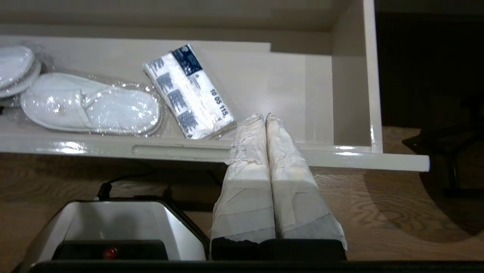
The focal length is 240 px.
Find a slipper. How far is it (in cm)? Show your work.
Location: (71, 103)
Endpoints: (21, 95), (161, 117)
Span in pixels = sqrt((161 - 21)^2 + (117 - 95)^2) = 142 px
Real span: about 27.6 cm
Depth = focal length * real span / span in pixels = 240 * 27.6 / 142 = 46.6 cm
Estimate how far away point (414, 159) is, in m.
0.277
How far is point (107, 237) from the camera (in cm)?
58.7
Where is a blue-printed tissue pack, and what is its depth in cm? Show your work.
Location: (179, 77)
Endpoints: (170, 108), (211, 82)
Span in pixels = sqrt((211 - 170)^2 + (108 - 82)^2) = 49 px
Real span: about 9.6 cm
Depth = focal length * real span / span in pixels = 240 * 9.6 / 49 = 47.0 cm
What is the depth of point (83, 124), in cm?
46.6
